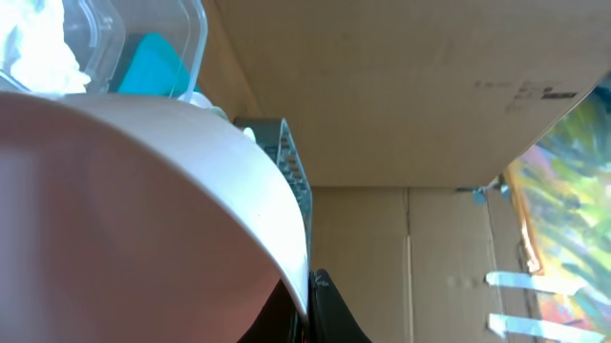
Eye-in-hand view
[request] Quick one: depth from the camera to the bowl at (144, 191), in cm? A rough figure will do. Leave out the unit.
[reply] 12
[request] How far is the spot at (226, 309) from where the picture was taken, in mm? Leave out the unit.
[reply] 119
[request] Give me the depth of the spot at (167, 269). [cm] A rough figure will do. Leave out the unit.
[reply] 13
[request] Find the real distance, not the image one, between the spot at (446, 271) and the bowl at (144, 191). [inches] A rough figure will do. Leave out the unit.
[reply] 48
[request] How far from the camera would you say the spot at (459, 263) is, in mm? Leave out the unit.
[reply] 1145
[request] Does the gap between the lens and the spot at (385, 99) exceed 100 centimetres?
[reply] No
